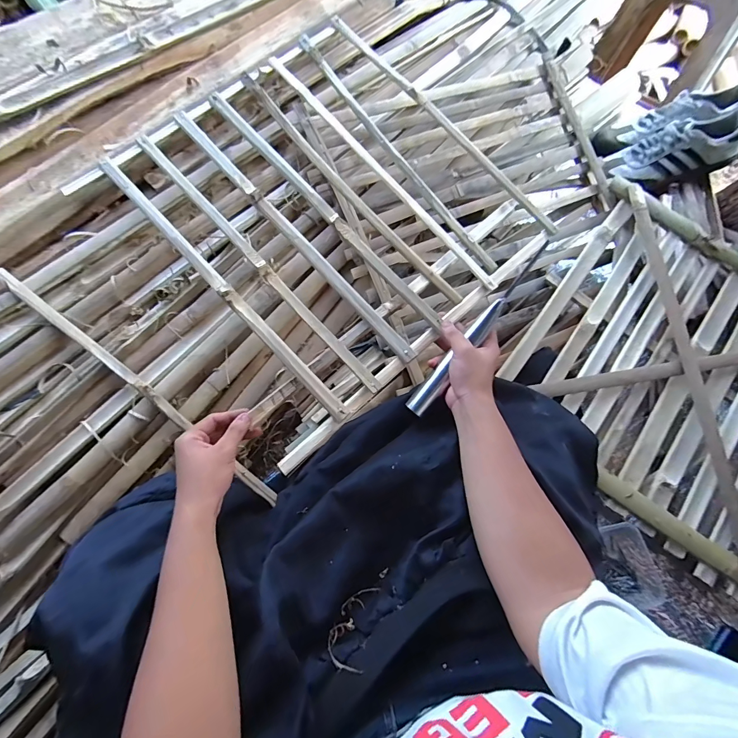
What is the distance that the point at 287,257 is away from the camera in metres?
0.61

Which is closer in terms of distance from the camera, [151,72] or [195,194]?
[195,194]

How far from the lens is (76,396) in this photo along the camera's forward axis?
1.796ft

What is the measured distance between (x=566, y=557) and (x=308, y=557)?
26.6cm

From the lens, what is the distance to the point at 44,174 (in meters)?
0.59

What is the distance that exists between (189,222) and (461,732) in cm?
69.7

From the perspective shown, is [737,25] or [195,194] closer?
[195,194]

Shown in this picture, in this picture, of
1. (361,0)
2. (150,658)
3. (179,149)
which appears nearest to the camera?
(150,658)

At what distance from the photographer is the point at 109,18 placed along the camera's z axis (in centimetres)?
70.9

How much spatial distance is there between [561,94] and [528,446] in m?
0.69

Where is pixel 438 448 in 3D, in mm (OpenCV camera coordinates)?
(85, 96, 452)

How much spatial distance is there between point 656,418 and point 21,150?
112.2cm

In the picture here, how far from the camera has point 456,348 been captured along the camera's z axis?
462 millimetres

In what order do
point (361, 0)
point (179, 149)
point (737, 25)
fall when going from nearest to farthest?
point (179, 149), point (361, 0), point (737, 25)

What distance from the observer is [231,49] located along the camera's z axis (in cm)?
67.5

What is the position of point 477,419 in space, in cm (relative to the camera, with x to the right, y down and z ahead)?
(12.7, 6.0, 43.9)

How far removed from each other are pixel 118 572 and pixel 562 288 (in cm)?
72.2

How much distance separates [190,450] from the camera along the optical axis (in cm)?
40.8

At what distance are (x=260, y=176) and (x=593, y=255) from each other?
57.6cm

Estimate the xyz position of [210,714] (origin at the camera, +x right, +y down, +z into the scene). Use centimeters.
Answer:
(-13.1, 28.7, 30.7)

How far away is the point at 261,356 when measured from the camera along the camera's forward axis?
1.958 ft

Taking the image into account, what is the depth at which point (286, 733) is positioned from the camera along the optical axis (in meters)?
0.32

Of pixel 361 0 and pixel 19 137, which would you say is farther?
pixel 361 0
